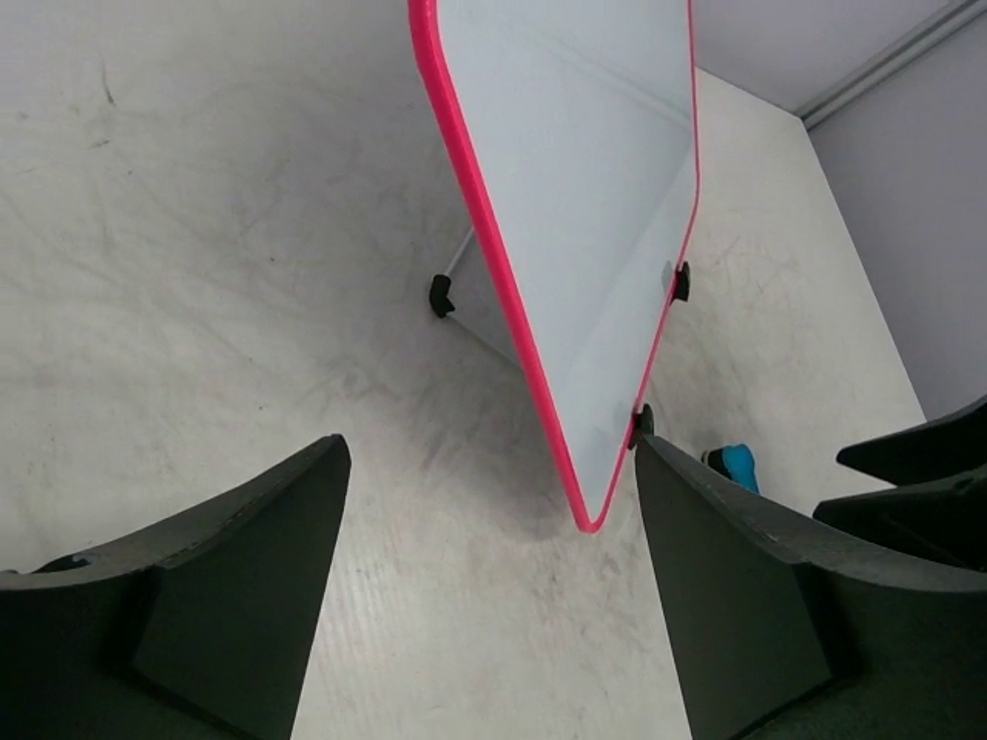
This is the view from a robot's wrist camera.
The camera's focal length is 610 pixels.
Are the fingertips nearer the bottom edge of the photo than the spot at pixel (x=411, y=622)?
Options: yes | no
no
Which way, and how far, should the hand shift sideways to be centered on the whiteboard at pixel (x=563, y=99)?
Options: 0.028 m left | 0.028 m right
0.028 m right
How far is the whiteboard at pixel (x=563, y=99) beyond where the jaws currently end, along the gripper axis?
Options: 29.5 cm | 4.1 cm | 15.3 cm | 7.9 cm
15.3 cm
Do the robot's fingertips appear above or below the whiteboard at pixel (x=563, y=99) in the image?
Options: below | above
below
